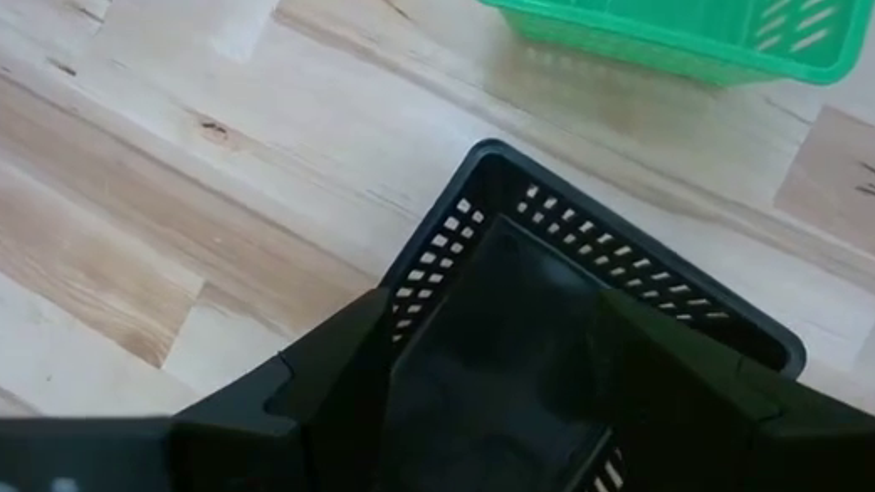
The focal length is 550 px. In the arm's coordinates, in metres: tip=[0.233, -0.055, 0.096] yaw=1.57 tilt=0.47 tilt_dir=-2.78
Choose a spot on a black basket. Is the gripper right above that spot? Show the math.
Black basket: at (511, 256)
Going straight down, the gripper lands at: (515, 288)
Offset right in the picture ≈ -0.001 m
Offset up in the picture ≈ 0.013 m
Picture right, in the arm's axes = (cos(yaw), sin(yaw)) = (cos(1.57), sin(1.57)) = (0.001, 1.000)
Picture up, in the arm's axes = (-sin(yaw), cos(yaw)) = (-1.000, 0.001)
Move = offset right × picture right + offset up × picture up = -0.001 × (0.001, 1.000) + 0.013 × (-1.000, 0.001) = (-0.013, -0.001) m
New position = tip + move = (0.233, -0.055) + (-0.013, -0.001) = (0.220, -0.056) m
Distance to move = √((-0.013)² + (-0.001)²) = 0.013 m
Lined up (within 0.02 m)? 0.013 < 0.02, so yes
